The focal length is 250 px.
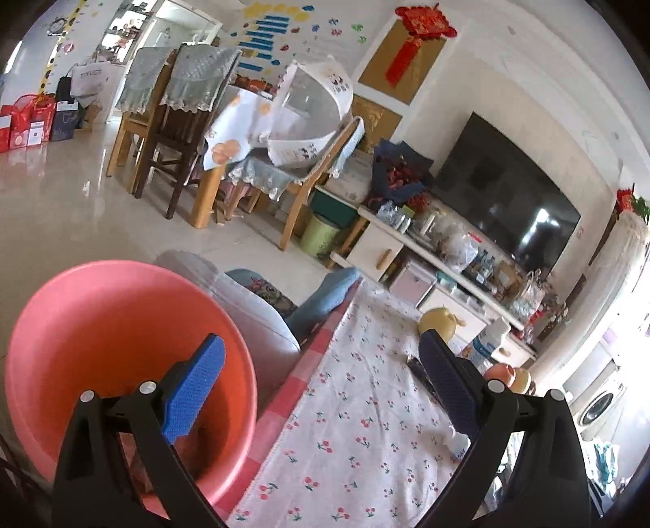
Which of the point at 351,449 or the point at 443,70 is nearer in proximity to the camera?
the point at 351,449

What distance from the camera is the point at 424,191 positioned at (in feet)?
4.850

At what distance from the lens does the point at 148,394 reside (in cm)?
6.3

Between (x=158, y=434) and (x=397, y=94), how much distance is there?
1934mm

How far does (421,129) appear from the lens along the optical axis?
143.9 cm

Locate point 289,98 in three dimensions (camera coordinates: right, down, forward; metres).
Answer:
(-0.167, -0.882, 1.101)

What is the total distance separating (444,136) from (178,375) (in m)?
1.854

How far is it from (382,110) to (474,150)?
2.283 feet

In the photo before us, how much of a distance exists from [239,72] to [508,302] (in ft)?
9.508

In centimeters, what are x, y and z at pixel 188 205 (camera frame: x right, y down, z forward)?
(-85.0, -38.6, 140.9)

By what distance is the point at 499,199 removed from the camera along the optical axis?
4.457ft

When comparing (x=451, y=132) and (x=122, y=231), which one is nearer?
(x=122, y=231)

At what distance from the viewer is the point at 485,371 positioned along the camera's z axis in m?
0.478

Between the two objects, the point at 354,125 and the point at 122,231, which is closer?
the point at 122,231

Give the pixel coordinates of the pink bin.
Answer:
[102,345]

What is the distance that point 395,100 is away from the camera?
1.416 m

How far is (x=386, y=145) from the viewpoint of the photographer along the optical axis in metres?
1.433

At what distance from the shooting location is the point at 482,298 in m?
1.385
